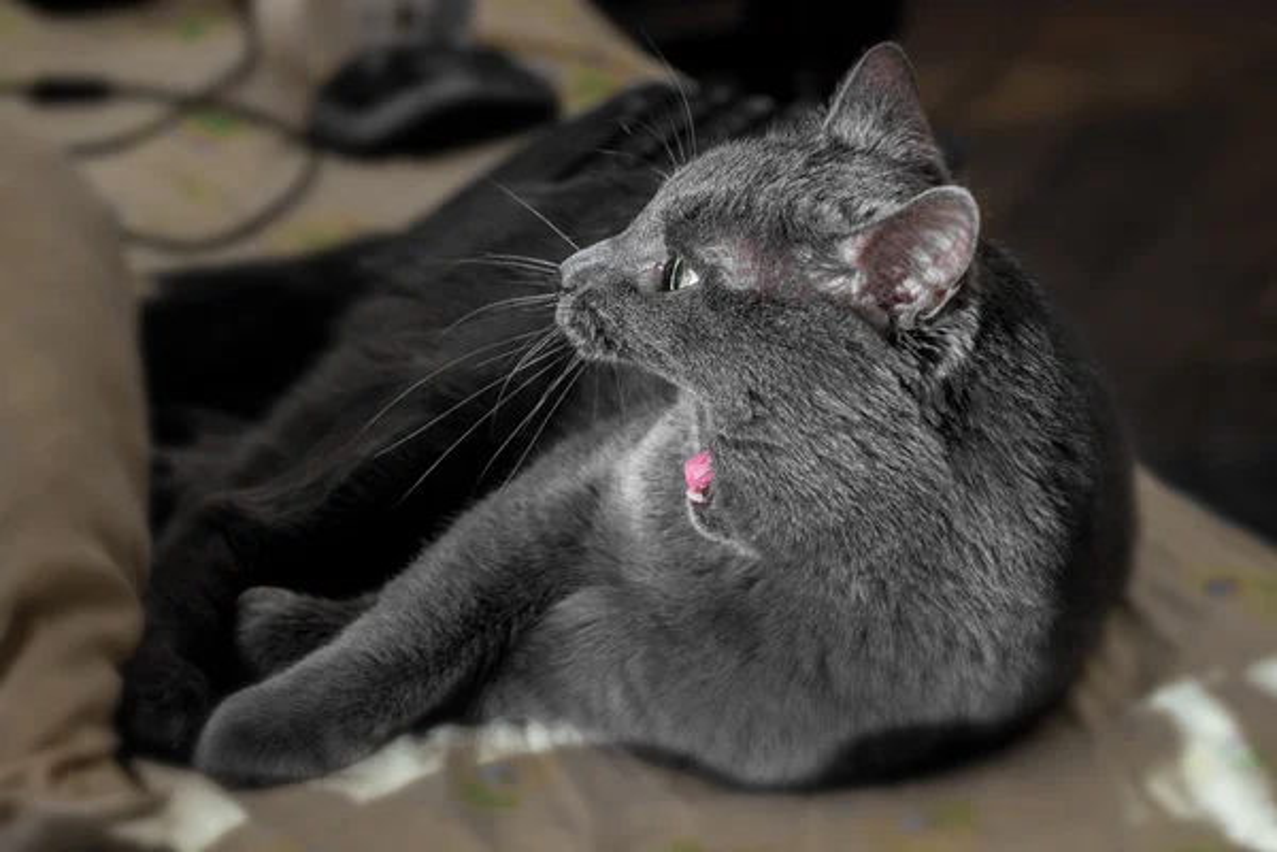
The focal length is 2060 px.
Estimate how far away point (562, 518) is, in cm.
61.3
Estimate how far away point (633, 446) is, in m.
0.612
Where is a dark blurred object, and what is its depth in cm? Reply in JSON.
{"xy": [426, 101], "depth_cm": 89.5}
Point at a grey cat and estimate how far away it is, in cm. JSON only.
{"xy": [752, 499], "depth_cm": 55.6}
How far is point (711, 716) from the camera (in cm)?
59.8
